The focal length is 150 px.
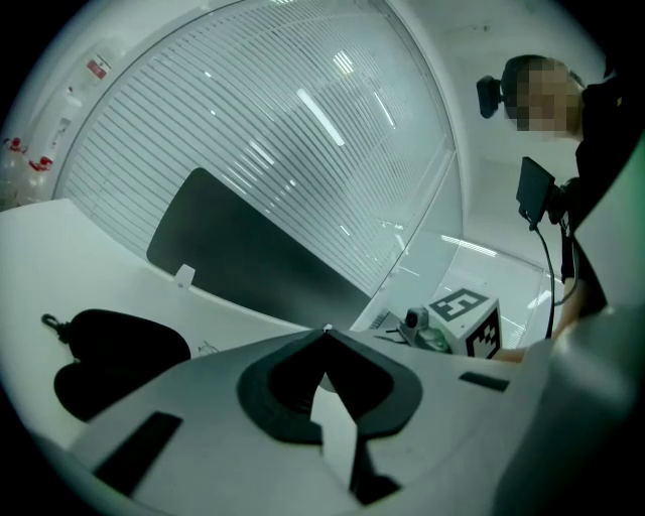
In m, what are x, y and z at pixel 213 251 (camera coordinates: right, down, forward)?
(-0.237, -0.013, 0.290)

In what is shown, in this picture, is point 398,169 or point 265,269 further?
point 398,169

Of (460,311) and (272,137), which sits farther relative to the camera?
(272,137)

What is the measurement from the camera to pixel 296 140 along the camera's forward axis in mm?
343

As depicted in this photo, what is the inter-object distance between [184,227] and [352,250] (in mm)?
521

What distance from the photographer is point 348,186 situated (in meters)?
0.48

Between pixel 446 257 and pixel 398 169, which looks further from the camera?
pixel 446 257

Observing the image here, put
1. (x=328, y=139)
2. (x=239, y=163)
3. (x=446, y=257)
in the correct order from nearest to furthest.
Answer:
(x=239, y=163)
(x=328, y=139)
(x=446, y=257)

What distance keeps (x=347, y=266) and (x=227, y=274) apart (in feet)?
1.39

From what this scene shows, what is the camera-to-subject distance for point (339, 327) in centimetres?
64.3

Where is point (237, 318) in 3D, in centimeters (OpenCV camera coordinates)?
(-21.0, 15.2, 33.3)

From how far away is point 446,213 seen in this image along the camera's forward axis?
1014 millimetres

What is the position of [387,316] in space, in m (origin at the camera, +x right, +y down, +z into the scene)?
(0.421, 0.385, 0.907)

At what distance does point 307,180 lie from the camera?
404 mm

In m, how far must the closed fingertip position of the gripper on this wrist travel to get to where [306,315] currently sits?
0.43

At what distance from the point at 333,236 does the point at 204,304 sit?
0.42m

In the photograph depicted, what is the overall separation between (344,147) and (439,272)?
1.63 meters

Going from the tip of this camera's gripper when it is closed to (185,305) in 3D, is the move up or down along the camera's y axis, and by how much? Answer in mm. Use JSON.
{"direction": "down", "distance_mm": 44}

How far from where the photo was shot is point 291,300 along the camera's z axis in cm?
45.1

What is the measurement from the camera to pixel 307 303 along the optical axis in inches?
19.28

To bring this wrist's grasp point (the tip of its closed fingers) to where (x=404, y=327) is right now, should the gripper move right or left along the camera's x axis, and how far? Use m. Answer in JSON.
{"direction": "right", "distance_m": 0.088}

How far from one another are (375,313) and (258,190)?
2.807 feet

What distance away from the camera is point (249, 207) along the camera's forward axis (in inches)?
11.77

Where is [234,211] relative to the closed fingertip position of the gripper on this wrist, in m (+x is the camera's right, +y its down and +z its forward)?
(-0.192, -0.151, 0.176)

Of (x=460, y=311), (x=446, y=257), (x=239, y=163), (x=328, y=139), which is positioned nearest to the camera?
(x=460, y=311)

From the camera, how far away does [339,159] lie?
1.403ft

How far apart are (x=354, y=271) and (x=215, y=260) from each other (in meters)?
0.50
